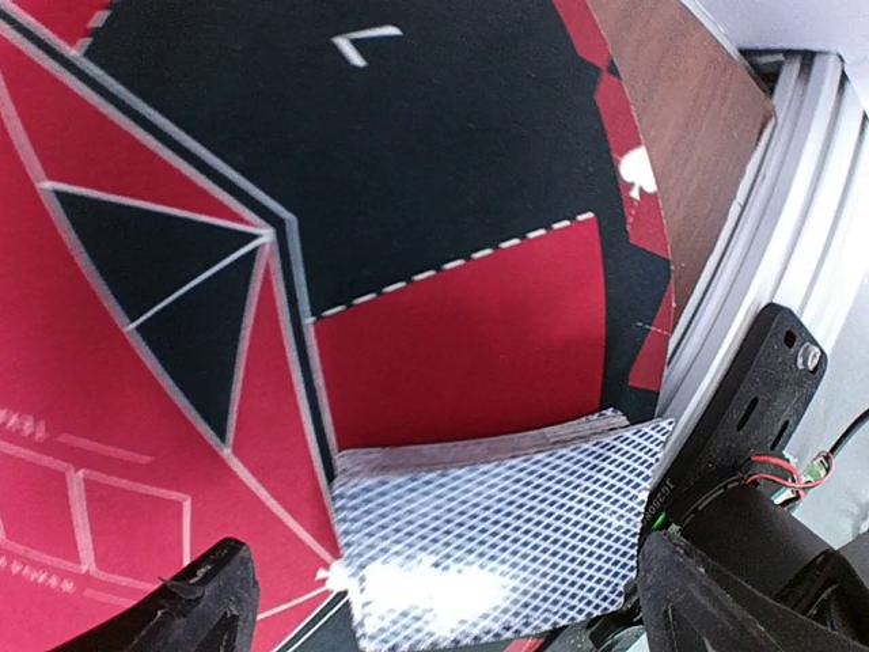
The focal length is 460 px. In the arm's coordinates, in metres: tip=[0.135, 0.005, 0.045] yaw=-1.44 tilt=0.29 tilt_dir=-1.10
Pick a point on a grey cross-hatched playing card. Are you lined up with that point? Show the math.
Grey cross-hatched playing card: pixel (456, 535)
Spot straight below the gripper: (436, 541)
Gap right in the image ≈ 0.006 m
Gap up in the image ≈ 0.000 m
Image right, in the arm's axes = (cos(yaw), sin(yaw)) = (cos(-1.44), sin(-1.44)) = (0.130, -0.991)
Image up, in the arm's axes = (-sin(yaw), cos(yaw)) = (0.991, 0.130)
Move = gap right × image right + gap up × image up = 0.006 × (0.130, -0.991) + 0.000 × (0.991, 0.130) = (0.001, -0.006) m
New position = tip + move = (0.135, 0.005) + (0.001, -0.006) = (0.136, -0.001) m
Length of the move = √(0.001² + (-0.006)²) = 0.006 m
Lined up (within 0.02 m)? 0.006 < 0.02, so yes
